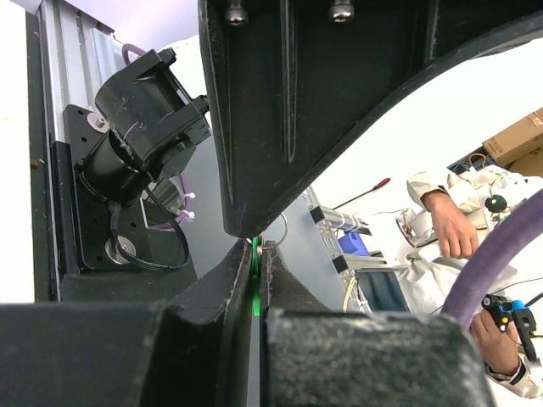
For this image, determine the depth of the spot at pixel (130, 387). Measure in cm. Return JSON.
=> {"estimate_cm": 2.9}
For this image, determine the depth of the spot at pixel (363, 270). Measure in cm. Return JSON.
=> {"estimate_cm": 75.2}
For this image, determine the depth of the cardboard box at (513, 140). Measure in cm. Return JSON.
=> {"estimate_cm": 166.4}
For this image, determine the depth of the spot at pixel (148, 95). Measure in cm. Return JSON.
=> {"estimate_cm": 25.4}
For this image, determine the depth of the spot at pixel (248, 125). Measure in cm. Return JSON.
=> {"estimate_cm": 10.8}
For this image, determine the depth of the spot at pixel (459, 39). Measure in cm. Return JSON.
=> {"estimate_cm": 8.4}
